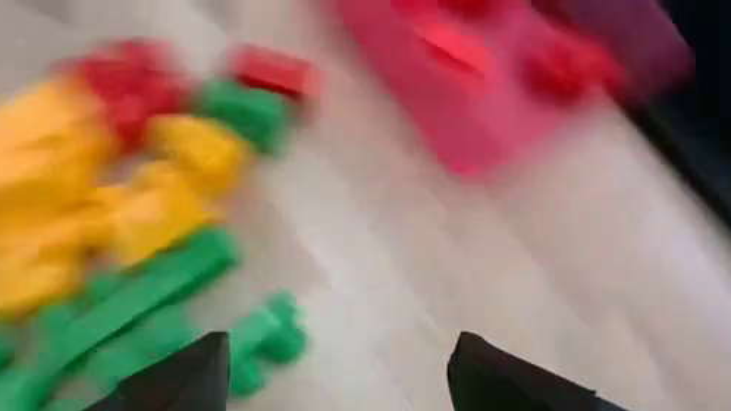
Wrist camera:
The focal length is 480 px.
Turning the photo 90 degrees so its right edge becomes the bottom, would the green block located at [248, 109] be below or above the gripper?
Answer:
above
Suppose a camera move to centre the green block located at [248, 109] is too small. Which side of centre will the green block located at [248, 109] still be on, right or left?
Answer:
left
